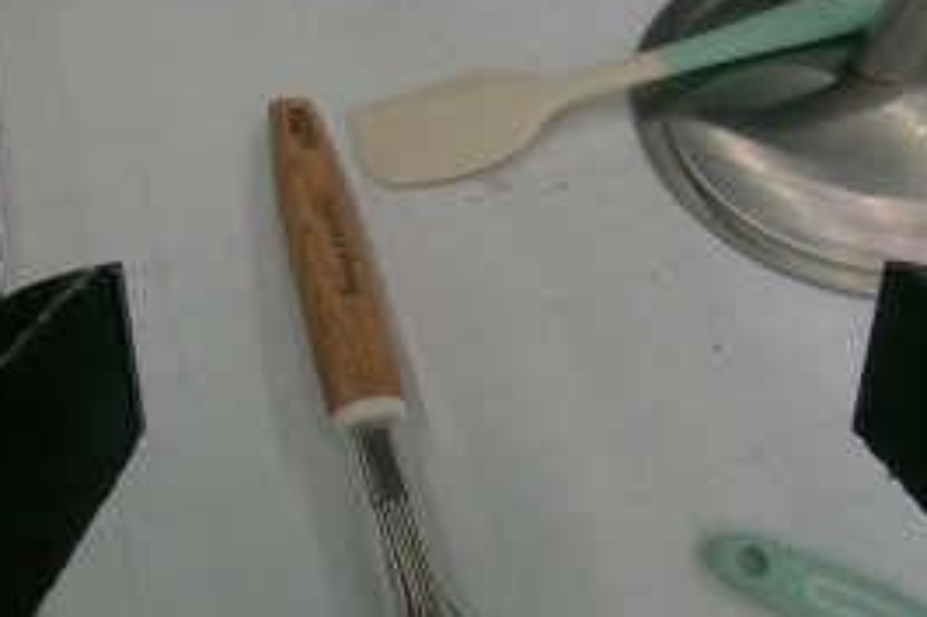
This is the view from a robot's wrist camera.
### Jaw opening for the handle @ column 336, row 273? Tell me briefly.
Roughly 0.8 in.

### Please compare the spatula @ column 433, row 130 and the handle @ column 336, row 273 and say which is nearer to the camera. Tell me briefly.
The handle is closer.

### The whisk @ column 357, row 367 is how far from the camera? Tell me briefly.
Its depth is about 7.7 in.

